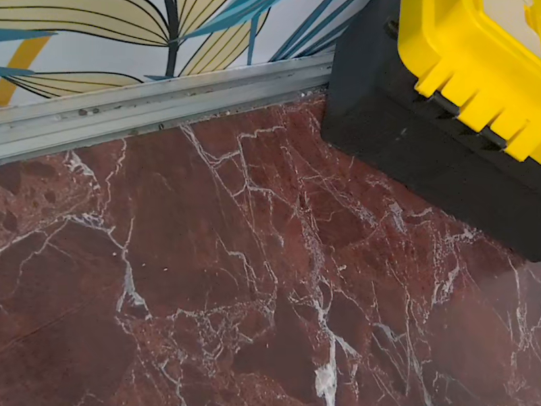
Query: Tell me the distance from the viewpoint to point x=361, y=275. [centimeters] Leave out the unit.
Result: 42
Query: Point x=342, y=160 or point x=92, y=215, which one's closer?
Result: point x=92, y=215
Query: Which sits further from the lens, point x=155, y=244 or point x=413, y=262?
Result: point x=413, y=262
Query: What distance separates point x=155, y=244 from point x=98, y=31 (centimeters)? Leave out the unit.
Result: 16
Query: What is the depth value of point x=145, y=160 (centimeters)? Leave out the unit.
Result: 35
Query: What's the camera depth reading for point x=98, y=31 (centimeters)? Leave out the unit.
Result: 34
